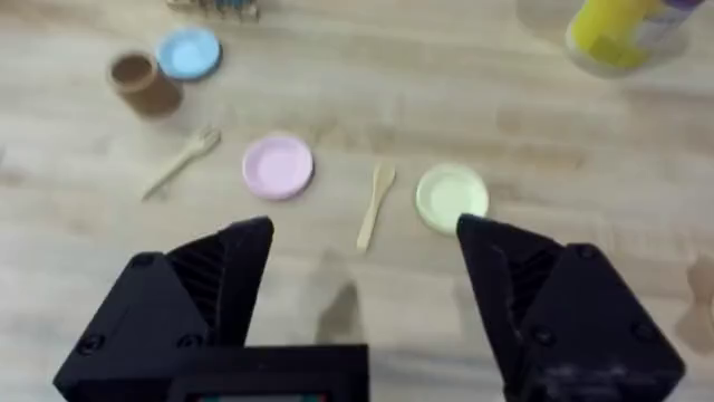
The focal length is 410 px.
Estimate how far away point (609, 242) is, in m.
0.44
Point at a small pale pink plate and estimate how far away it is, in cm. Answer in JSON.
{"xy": [277, 166], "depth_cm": 46.5}
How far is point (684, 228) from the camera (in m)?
0.45
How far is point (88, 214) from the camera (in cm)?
44.7
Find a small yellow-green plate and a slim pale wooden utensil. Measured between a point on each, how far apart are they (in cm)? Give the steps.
Small yellow-green plate: pixel (452, 198), depth ~ 45.3 cm
Slim pale wooden utensil: pixel (376, 207), depth ~ 45.2 cm
Difference across the image ~ 8.5 cm
Depth difference = 45.3 - 45.2 = 0.1 cm
Total distance = sqrt(difference across the image**2 + depth difference**2) = sqrt(8.5**2 + 0.1**2) = 8.5 cm
